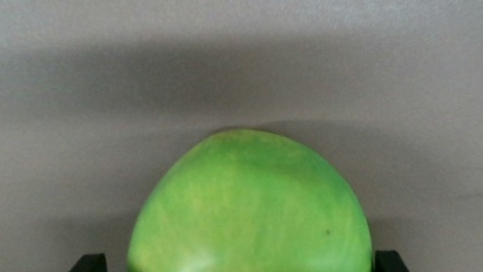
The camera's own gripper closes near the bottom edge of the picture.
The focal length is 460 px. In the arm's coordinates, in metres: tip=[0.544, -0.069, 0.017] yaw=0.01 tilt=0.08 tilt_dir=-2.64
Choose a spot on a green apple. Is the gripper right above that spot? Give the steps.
Green apple: pixel (251, 251)
Where the gripper would land: (241, 260)
Offset right in the picture ≈ 0.008 m
Offset up in the picture ≈ 0.025 m
Picture right, in the arm's axes = (cos(yaw), sin(yaw)) = (cos(0.01), sin(0.01)) = (1.000, 0.010)
Picture up, in the arm's axes = (-sin(yaw), cos(yaw)) = (-0.010, 1.000)
Move = offset right × picture right + offset up × picture up = 0.008 × (1.000, 0.010) + 0.025 × (-0.010, 1.000) = (0.008, 0.025) m
New position = tip + move = (0.544, -0.069) + (0.008, 0.025) = (0.552, -0.044) m
Length of the move = √(0.008² + 0.025²) = 0.026 m
Lined up (within 0.02 m)? 0.026 ≥ 0.02, so no
